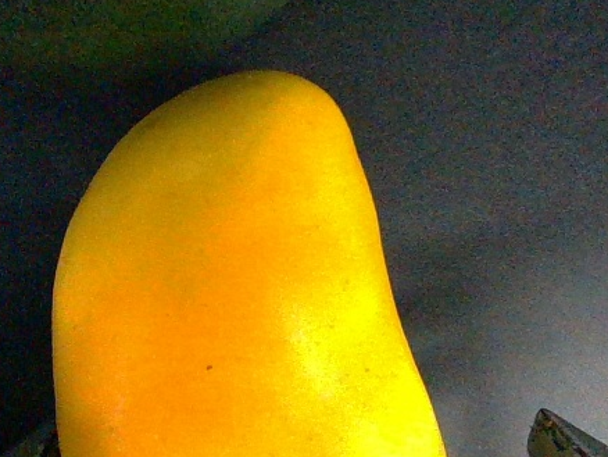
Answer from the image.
L/R offset to the mango at (246, 374) from the tips? Answer: Left: 0.8 cm
State the up/down offset of the mango at (246, 374) from the gripper's pointing line in the gripper's frame. Answer: Up: 2.6 cm
